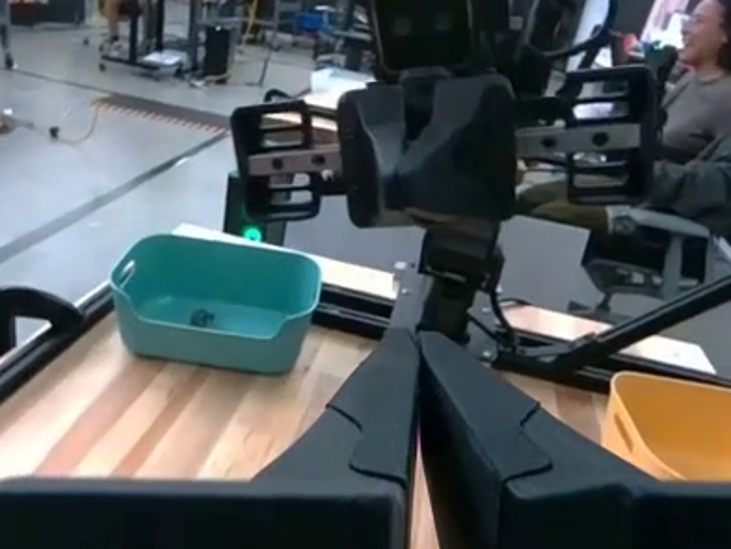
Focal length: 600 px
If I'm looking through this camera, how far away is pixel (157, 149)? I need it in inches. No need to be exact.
Estimated at 158 in.
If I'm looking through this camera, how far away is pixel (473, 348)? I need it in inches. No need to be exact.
Estimated at 27 in.
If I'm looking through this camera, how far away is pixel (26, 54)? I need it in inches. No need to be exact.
Estimated at 215 in.
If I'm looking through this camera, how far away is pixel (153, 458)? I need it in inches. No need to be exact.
Estimated at 19 in.
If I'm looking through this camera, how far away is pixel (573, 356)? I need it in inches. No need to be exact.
Estimated at 27 in.
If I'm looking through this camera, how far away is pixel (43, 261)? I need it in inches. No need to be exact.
Estimated at 98 in.
